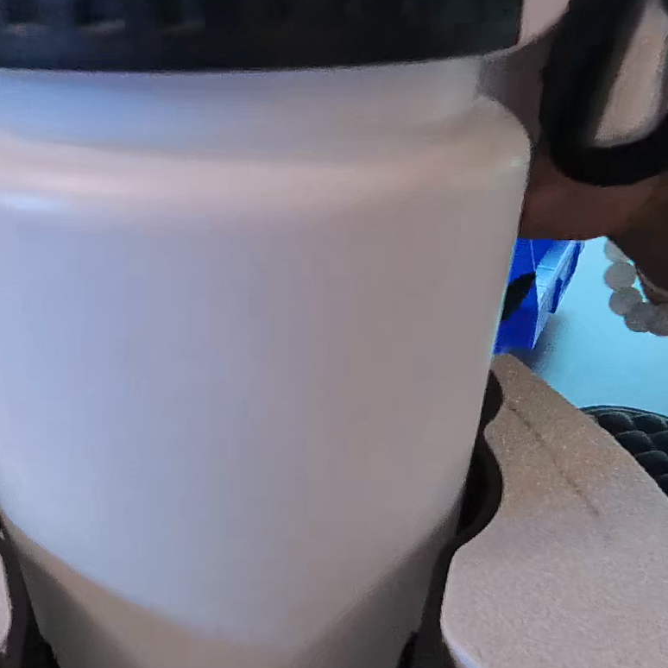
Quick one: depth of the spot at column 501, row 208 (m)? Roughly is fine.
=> 0.07 meters
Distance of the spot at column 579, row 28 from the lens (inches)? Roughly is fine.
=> 5 inches
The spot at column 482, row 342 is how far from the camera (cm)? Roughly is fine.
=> 8 centimeters
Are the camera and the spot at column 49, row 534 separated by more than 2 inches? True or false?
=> true
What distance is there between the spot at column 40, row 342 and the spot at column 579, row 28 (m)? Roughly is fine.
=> 0.10 meters
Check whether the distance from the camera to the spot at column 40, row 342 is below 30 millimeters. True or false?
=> false
